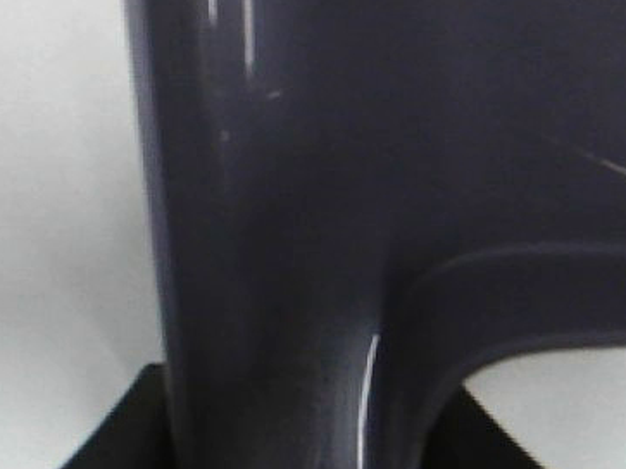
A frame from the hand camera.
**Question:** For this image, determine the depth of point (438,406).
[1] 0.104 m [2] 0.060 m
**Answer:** 1

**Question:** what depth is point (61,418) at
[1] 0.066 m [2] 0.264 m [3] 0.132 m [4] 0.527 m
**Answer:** 3

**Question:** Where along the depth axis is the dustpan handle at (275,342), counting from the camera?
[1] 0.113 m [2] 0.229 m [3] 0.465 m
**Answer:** 1

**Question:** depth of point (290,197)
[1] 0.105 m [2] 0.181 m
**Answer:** 1

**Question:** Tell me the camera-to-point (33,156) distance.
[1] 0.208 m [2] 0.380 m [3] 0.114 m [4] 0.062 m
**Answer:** 3

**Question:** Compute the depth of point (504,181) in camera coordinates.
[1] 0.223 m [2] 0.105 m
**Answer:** 2

